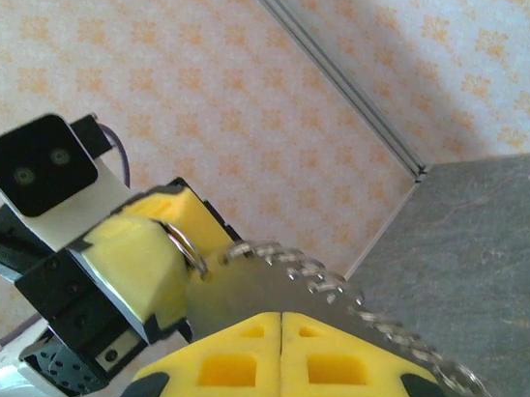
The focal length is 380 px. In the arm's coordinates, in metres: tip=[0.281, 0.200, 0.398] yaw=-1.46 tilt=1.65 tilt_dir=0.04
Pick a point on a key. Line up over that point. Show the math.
Key: at (252, 294)
Where the gripper would land: below the picture
Gap right in the picture ≈ -0.022 m
Gap up in the picture ≈ 0.044 m
Picture right, in the arm's axes = (cos(yaw), sin(yaw)) = (cos(-1.46), sin(-1.46)) = (0.111, -0.994)
Picture up, in the arm's axes = (-sin(yaw), cos(yaw)) = (0.994, 0.111)
Move = gap right * picture right + gap up * picture up = -0.022 * (0.111, -0.994) + 0.044 * (0.994, 0.111) = (0.041, 0.027) m
New position = tip + move = (0.281, 0.200) + (0.041, 0.027) = (0.322, 0.227) m
Length of the move = sqrt(0.041^2 + 0.027^2) = 0.049 m
Lined up to begin with (within 0.02 m)? 0.049 >= 0.02, so no
